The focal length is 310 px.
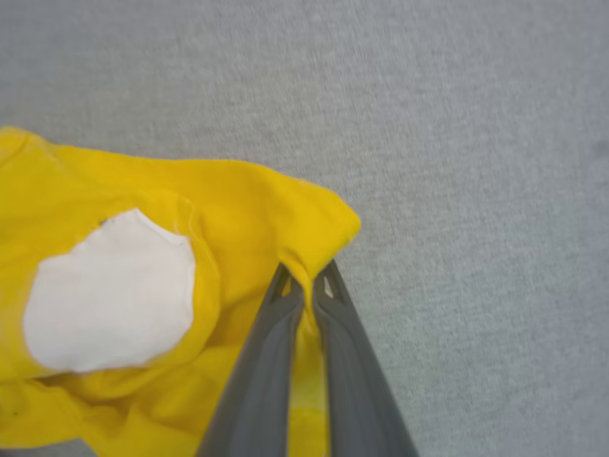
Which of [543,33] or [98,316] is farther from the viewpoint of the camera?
[543,33]

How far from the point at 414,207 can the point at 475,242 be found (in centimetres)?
3.3

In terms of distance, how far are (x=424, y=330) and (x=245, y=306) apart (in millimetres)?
81

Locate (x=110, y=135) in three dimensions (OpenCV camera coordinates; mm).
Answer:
(-90, -43, 141)

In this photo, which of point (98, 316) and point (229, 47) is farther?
point (229, 47)

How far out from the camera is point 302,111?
0.486ft

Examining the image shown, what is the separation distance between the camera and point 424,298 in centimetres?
14.3

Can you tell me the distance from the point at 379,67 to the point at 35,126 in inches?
6.60

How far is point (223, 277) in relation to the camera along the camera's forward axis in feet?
0.42

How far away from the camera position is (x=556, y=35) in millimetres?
168

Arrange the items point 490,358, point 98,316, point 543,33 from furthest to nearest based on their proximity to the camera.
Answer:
point 543,33
point 490,358
point 98,316

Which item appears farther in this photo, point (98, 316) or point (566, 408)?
point (566, 408)

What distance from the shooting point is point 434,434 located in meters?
0.14

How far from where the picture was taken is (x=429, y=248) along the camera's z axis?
5.69 inches

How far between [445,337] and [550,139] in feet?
0.37

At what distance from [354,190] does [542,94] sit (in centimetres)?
11.3

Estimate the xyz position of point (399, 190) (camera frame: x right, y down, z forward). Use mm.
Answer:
(44, -18, 146)

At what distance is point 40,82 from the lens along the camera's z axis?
0.14m

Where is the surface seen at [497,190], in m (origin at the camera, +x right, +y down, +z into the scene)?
(0.092, -0.018, 0.151)

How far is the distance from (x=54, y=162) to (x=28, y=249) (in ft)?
0.12

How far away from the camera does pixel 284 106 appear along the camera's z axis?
148mm

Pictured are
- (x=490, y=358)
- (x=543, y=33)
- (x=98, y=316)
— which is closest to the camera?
(x=98, y=316)

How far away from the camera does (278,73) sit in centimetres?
15.0
